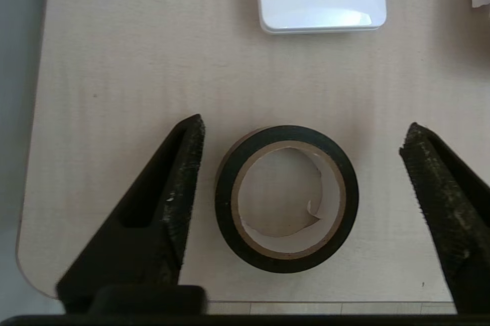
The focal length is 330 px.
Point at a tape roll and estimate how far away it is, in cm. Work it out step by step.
Location: (291, 254)
Endpoints: (286, 125), (286, 272)
Apparent size = 272 - 125 = 147 px
Physical size: about 5.6 cm
Distance from the camera = focal length * physical size / apparent size = 330 * 5.6 / 147 = 12.6 cm
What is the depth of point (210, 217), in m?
0.135
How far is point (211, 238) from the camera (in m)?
0.135
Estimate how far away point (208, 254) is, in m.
0.135
